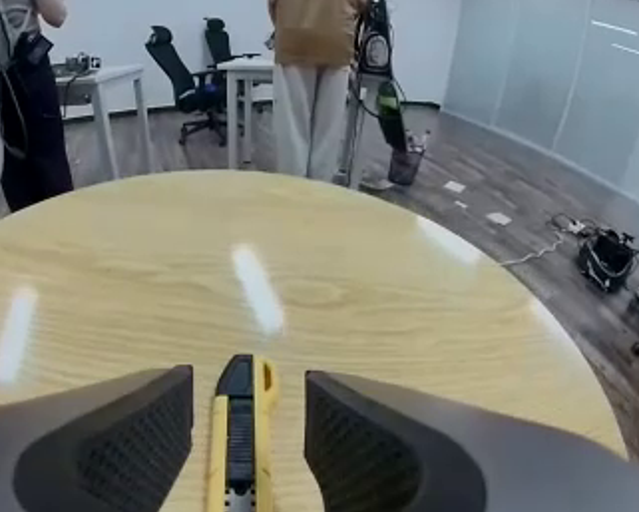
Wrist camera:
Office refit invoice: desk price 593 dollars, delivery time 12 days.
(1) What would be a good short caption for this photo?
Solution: A gripper reaches toward a utility knife on a round wooden table in an office.
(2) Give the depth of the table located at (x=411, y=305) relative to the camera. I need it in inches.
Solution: 9.2
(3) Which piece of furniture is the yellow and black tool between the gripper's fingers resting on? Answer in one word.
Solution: Table
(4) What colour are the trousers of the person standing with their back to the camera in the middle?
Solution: Light grey or off-white
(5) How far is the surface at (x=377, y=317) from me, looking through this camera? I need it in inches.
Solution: 8.6
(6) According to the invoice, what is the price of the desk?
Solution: 593 dollars
